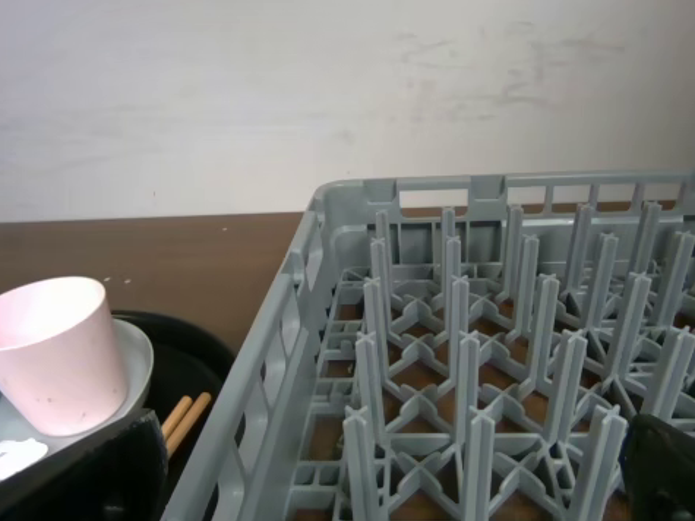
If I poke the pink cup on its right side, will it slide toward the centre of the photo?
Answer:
no
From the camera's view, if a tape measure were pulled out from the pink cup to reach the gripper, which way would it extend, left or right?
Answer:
right
